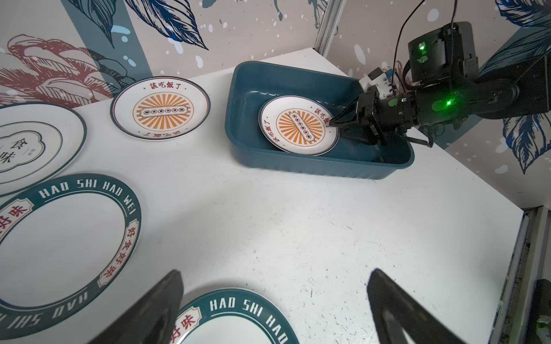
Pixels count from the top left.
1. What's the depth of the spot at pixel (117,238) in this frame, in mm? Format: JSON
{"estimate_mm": 264}
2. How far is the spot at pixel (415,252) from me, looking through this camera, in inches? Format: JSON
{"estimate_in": 13.1}
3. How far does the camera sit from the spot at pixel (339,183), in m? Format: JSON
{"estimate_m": 0.384}
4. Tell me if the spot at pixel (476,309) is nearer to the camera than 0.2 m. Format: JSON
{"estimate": false}
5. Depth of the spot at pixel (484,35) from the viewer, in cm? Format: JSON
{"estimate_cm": 40.9}
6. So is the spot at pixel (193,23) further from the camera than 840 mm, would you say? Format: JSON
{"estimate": false}
